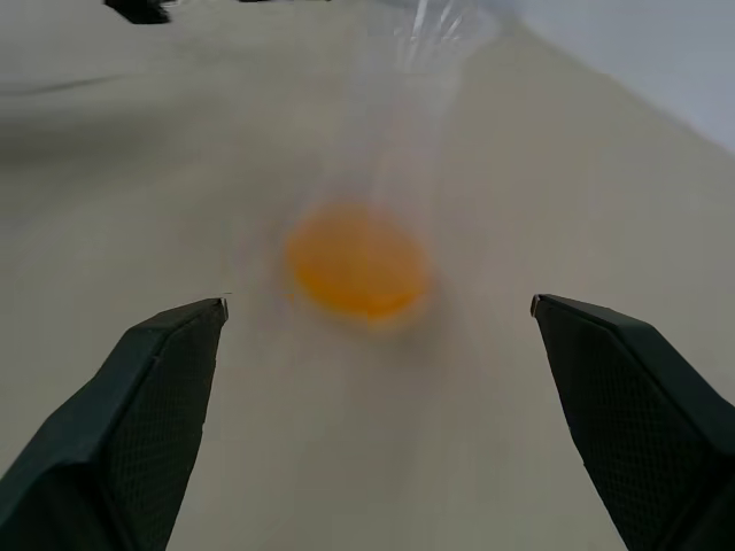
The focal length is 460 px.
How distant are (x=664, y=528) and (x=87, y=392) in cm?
8.1

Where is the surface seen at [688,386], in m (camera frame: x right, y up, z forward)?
(0.046, -0.016, 0.062)

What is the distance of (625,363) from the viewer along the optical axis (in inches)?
2.72

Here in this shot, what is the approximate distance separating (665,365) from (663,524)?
22mm

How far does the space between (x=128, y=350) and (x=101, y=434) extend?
1.6cm

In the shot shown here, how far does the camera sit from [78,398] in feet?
0.198

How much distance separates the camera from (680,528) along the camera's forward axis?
0.059 m

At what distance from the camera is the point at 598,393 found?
7.6cm

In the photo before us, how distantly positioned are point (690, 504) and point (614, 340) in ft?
0.079

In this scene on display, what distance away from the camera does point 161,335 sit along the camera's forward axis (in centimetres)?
7.1

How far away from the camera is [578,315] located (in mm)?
84

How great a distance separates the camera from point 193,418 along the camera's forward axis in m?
0.081

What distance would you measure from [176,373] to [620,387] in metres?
0.071

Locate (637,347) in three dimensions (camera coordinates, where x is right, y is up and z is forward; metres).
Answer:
(0.043, -0.011, 0.069)

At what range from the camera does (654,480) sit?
2.48 inches

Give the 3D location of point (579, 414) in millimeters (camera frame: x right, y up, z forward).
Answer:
(40, -26, 82)

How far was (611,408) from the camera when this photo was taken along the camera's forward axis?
7.2 centimetres
